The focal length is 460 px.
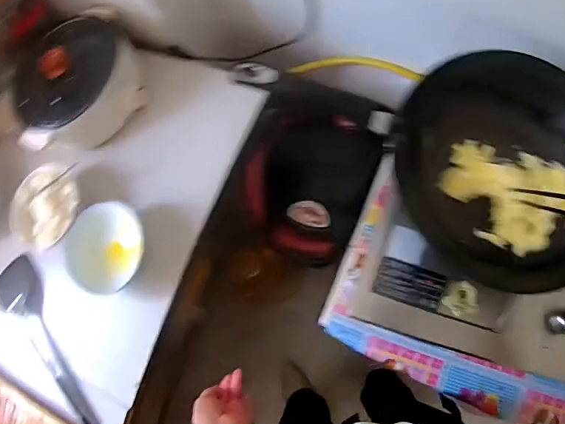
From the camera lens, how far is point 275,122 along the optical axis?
46.19 inches

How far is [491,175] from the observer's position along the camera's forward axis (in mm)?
572

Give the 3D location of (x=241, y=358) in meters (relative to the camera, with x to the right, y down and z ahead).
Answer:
(-0.120, 0.406, 1.230)

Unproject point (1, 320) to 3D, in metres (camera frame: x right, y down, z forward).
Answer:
(-0.542, 0.195, 0.732)

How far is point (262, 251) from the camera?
3.834ft

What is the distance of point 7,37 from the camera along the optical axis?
701mm

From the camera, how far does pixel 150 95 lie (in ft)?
2.60

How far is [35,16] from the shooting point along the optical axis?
70.1cm

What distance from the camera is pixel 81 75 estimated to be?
0.70 meters

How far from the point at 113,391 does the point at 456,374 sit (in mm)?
572

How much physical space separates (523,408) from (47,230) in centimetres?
85.7

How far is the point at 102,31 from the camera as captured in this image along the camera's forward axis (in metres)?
0.70

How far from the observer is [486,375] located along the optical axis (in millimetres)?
676

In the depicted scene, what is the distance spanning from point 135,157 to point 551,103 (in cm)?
66.3

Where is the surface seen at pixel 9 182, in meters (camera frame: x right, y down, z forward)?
(-0.549, -0.062, 0.795)
